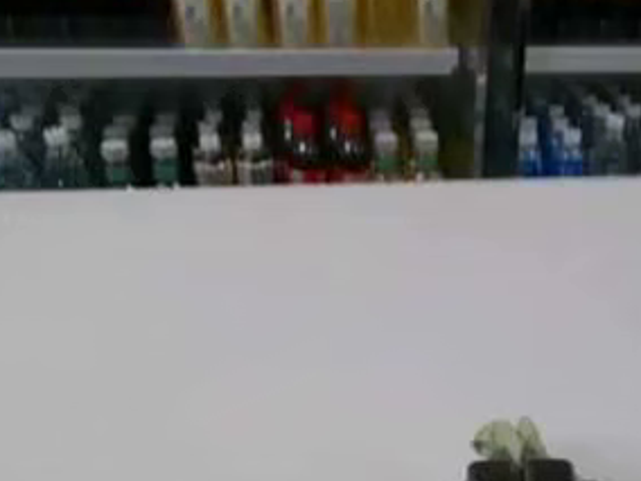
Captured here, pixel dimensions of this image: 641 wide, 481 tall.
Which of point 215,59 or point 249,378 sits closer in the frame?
point 249,378

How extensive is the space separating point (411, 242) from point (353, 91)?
3.299 feet

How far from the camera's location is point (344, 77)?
4.735 ft

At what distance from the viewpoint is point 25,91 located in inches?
58.06

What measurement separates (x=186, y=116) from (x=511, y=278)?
106.6 centimetres

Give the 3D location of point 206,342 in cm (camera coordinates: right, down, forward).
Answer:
(-5.5, 5.1, 38.7)

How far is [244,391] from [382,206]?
20.1cm

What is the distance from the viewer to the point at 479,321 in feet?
1.29

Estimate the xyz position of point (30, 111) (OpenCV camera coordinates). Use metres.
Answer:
(-0.478, -0.214, 1.400)

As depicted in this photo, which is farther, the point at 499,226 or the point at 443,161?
the point at 443,161

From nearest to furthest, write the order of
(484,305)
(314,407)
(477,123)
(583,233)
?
1. (314,407)
2. (484,305)
3. (583,233)
4. (477,123)

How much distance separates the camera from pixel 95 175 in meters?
1.33

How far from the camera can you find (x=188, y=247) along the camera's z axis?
47.3 cm

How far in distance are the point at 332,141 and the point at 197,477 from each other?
3.350 feet

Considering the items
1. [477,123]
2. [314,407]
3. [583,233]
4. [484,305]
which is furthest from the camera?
[477,123]

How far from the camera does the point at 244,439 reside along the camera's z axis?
0.33 meters

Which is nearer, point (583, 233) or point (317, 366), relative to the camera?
point (317, 366)

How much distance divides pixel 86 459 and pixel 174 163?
3.348 ft

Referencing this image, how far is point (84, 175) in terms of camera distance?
131.3cm

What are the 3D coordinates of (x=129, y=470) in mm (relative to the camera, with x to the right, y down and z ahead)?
(-75, 93, 314)

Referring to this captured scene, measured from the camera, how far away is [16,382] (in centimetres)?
36.8

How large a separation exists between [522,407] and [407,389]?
0.179 ft

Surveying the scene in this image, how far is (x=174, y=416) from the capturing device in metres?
0.34
